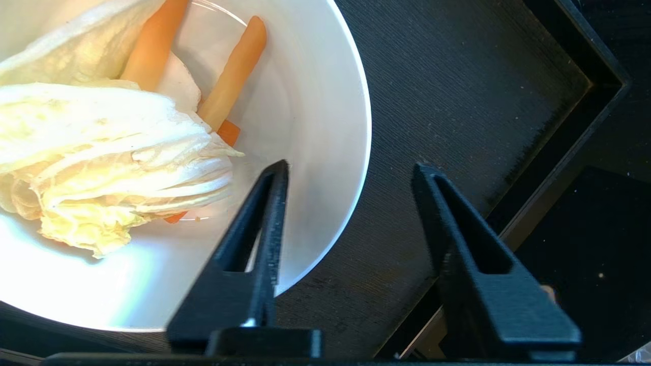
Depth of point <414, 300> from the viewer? I'd say 7.3 in.
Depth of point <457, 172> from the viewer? I'd say 6.4 in.
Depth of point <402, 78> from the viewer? I'd say 5.5 in.
